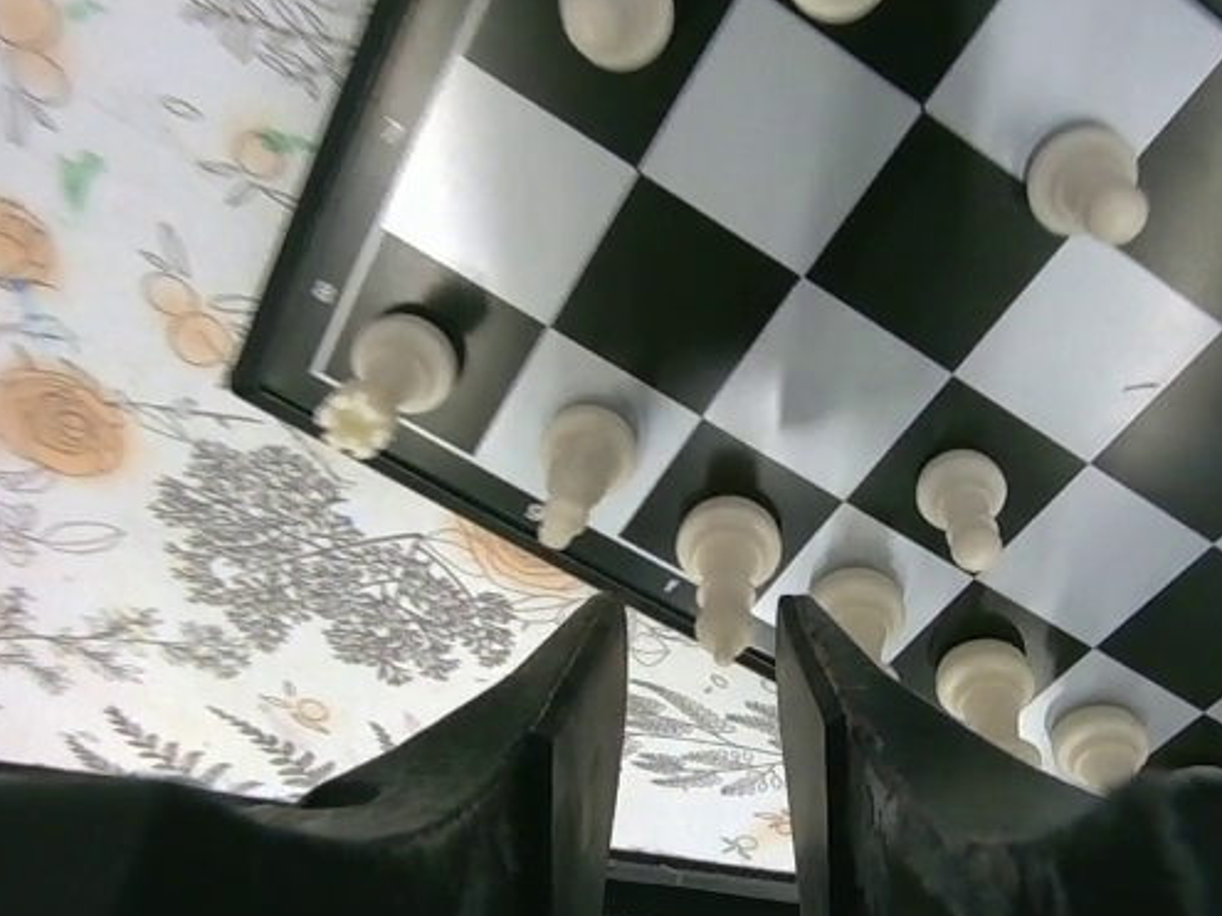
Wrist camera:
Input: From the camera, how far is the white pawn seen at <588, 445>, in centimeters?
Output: 17.3 cm.
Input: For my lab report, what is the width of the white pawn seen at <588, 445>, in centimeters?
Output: 1.4 cm.
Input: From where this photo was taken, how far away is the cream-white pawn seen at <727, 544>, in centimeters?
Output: 17.7 cm.
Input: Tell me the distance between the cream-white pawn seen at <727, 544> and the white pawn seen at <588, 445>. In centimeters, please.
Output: 3.1 cm.
